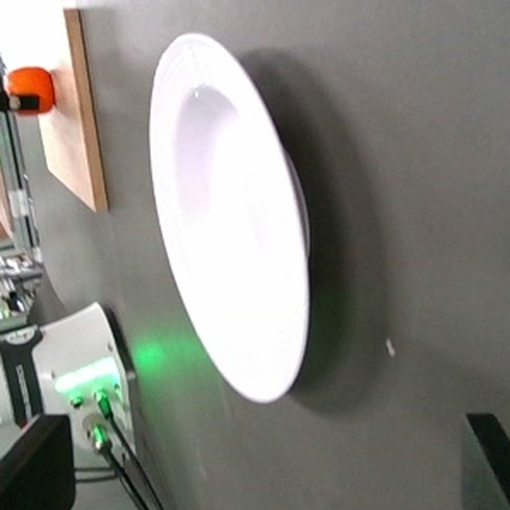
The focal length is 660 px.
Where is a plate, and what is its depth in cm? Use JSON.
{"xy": [228, 238], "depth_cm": 43.4}
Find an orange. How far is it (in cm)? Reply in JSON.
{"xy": [31, 86], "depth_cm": 86.5}
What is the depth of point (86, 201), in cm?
82.4
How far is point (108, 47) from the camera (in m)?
0.65
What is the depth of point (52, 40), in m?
0.83
